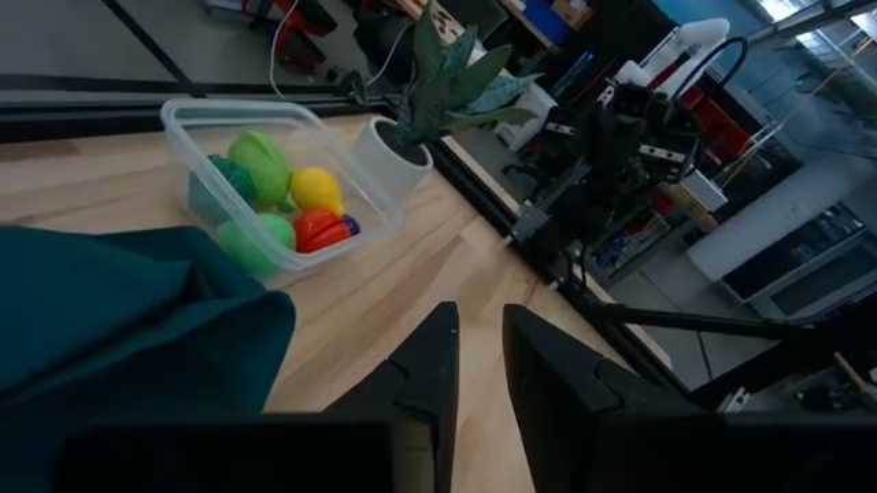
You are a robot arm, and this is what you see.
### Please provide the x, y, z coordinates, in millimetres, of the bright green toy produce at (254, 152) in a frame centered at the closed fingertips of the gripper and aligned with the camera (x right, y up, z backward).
(-177, 106, -283)

